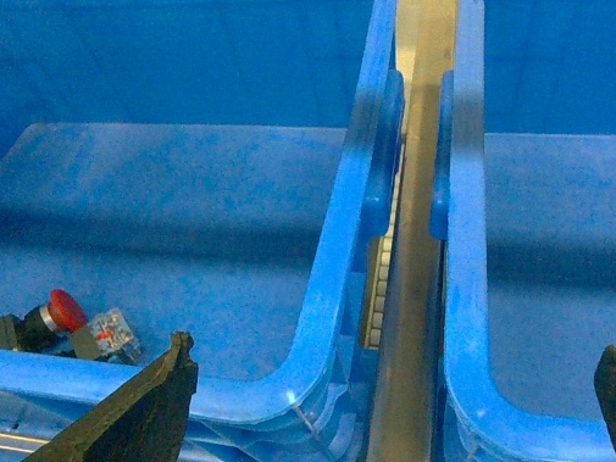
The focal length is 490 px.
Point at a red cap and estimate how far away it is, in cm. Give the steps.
Position in the image: (66, 313)
Edge pixels: (51, 293), (77, 328)
Size in pixels = √((77 - 51)² + (328 - 293)²) = 44 px
Physical size ≈ 3.2 cm
Distance from the camera = focal length · physical size / size in pixels = 490 · 3.2 / 44 = 35.6 cm
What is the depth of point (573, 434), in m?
0.144
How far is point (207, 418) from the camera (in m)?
0.161
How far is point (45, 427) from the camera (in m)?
0.323
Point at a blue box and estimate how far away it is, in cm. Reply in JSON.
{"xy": [177, 128], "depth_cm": 48.6}
